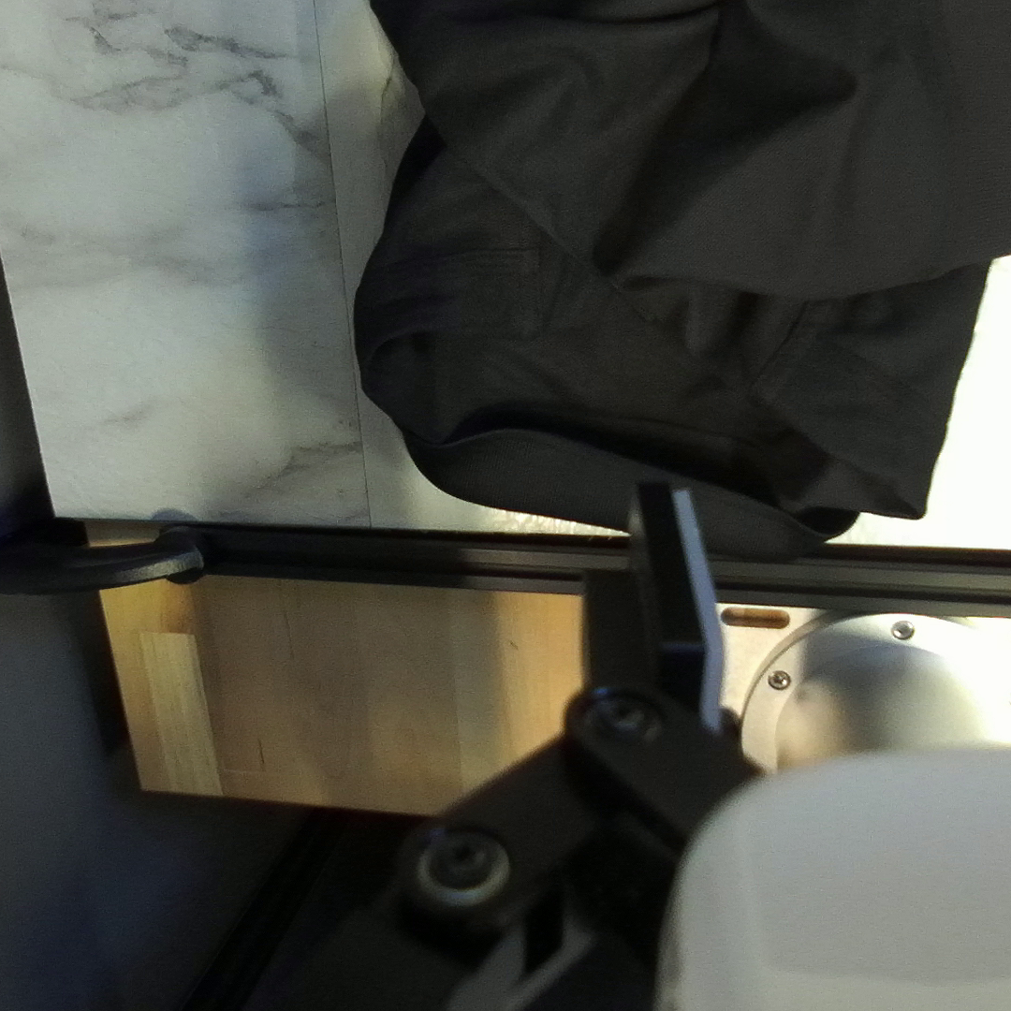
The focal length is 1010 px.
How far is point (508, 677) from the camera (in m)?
0.477
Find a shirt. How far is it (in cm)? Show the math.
Position in the image: (767, 227)
Opposite edges: (364, 275), (987, 275)
Apparent size = 987 − 364 = 623 px
True size ≈ 21.4 cm
Depth = focal length × true size / apparent size = 1010 × 21.4 / 623 = 34.7 cm
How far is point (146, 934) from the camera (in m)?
0.617
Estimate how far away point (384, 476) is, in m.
0.442
